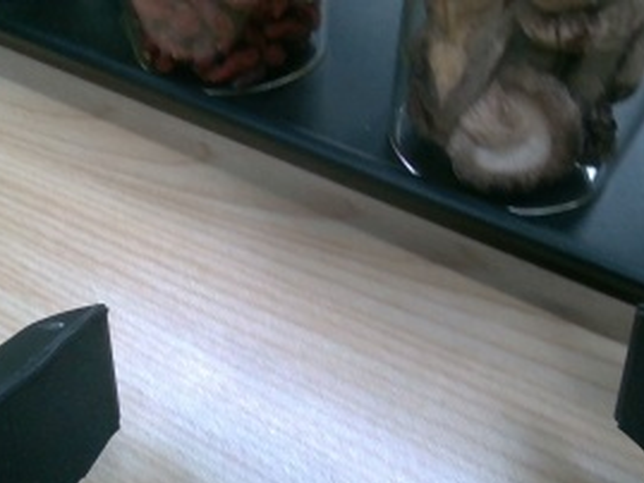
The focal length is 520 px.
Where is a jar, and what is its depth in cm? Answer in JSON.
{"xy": [240, 46], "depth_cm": 15.0}
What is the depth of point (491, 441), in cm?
11.0
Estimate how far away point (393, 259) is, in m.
0.138
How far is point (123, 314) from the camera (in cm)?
12.7
